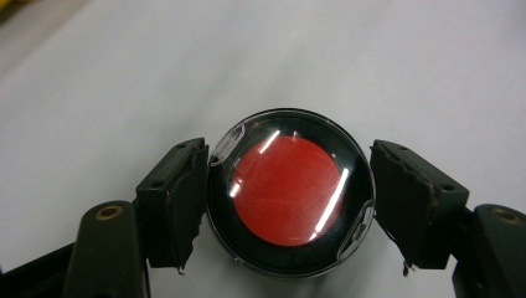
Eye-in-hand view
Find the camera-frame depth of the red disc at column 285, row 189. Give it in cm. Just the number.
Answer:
8.5
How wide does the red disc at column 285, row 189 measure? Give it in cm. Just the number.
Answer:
3.5
